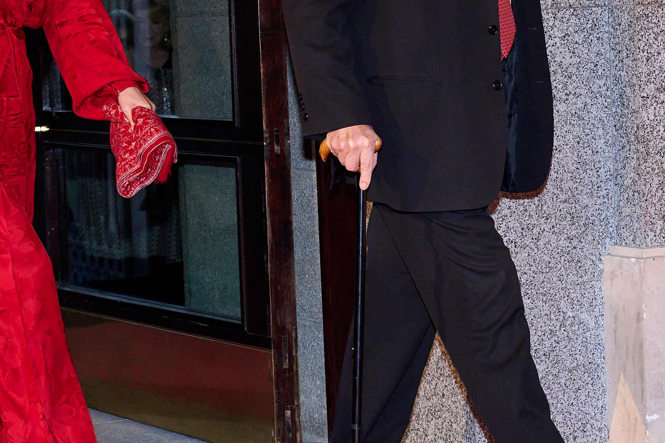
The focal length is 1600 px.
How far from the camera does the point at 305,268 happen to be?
15.3 feet

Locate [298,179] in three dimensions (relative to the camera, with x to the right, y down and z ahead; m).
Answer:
(-0.10, -0.12, 4.62)

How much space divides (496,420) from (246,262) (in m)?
1.38

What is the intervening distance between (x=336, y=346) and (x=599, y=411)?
72 centimetres

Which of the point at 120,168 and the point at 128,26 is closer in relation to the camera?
the point at 120,168

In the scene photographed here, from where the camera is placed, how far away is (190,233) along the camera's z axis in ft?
16.0

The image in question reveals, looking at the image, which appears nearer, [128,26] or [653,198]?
[653,198]

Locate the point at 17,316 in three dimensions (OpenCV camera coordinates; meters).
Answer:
(-0.75, 0.23, 3.83)

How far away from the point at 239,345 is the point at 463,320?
1368 millimetres

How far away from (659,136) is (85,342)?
2.09m

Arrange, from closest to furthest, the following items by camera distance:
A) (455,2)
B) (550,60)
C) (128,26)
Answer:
1. (455,2)
2. (550,60)
3. (128,26)

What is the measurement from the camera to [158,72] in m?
4.91

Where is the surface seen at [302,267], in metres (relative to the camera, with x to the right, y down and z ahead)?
(-0.09, 0.13, 4.66)

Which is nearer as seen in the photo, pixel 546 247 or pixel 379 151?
pixel 379 151

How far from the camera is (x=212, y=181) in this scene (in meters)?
4.76

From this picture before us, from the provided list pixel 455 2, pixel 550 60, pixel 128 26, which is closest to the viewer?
pixel 455 2

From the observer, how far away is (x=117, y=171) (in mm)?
3935

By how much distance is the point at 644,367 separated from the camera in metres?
4.19

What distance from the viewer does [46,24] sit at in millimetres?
4087

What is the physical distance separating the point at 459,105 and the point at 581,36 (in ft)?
2.94

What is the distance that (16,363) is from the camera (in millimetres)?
3826

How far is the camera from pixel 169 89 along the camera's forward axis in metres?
4.87

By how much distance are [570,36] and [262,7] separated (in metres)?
0.86
